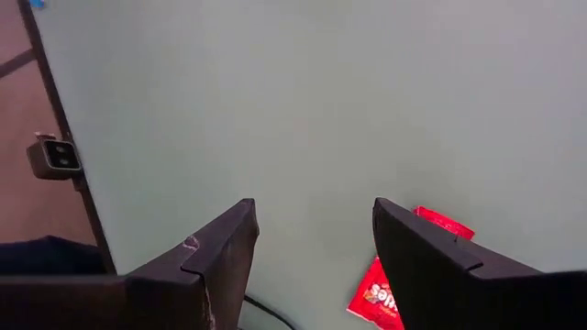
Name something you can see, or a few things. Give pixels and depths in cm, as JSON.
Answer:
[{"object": "red packet", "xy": [381, 289], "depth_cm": 32.9}]

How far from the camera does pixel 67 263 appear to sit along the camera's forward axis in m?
0.603

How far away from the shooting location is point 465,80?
0.344 m

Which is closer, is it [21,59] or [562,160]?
[562,160]

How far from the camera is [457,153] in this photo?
337 millimetres

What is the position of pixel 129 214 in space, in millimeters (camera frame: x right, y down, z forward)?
(-217, 66, 398)

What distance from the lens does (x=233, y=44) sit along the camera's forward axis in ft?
1.303

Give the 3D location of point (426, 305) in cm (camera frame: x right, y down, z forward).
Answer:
(3.4, 3.5, 7.4)

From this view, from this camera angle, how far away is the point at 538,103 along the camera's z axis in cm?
32.8

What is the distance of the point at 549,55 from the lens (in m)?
0.331

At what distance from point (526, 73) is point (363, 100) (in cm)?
18.2

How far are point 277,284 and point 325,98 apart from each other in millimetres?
233

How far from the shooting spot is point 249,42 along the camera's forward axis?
393mm

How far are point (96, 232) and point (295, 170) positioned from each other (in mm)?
285

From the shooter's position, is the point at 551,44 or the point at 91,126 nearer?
the point at 551,44

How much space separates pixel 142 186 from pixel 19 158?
1.565 metres

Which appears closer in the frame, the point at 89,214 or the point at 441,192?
the point at 441,192

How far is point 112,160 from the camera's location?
0.410 metres
